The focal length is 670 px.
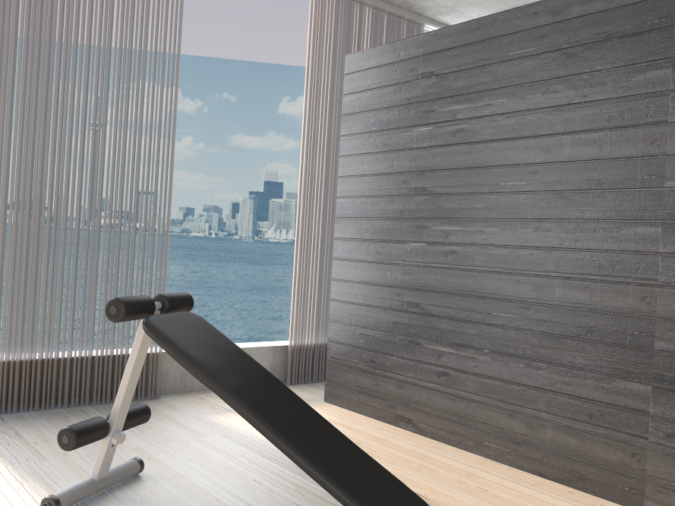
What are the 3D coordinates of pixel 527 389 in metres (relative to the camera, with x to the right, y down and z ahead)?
(0.86, 0.62, 3.06)

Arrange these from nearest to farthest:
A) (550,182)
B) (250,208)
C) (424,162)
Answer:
(550,182), (424,162), (250,208)

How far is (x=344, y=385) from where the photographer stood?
158 inches

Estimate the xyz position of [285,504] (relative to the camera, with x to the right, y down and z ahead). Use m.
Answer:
(-0.19, 0.93, 2.48)

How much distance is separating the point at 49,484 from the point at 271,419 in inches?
40.7

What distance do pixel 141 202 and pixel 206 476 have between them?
1.73 meters

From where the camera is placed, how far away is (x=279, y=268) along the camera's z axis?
109 feet

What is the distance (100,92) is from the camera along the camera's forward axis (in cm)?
364

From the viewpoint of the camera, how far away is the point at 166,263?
155 inches

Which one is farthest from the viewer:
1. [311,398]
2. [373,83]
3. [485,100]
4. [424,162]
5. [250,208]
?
[250,208]

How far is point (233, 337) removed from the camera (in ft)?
108

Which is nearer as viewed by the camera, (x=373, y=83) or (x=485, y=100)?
(x=485, y=100)

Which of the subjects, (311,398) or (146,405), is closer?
(146,405)

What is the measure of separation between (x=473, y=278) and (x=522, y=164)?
0.60m

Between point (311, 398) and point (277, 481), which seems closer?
point (277, 481)

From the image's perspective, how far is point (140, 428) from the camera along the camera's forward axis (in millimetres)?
3327

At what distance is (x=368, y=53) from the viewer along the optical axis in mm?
3980

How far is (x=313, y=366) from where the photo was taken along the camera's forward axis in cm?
469

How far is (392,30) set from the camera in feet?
16.5

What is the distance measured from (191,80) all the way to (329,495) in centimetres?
3202

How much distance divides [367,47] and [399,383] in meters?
2.50

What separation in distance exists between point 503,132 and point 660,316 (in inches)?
43.7

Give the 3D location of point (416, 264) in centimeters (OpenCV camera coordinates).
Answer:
(42, 6, 362)
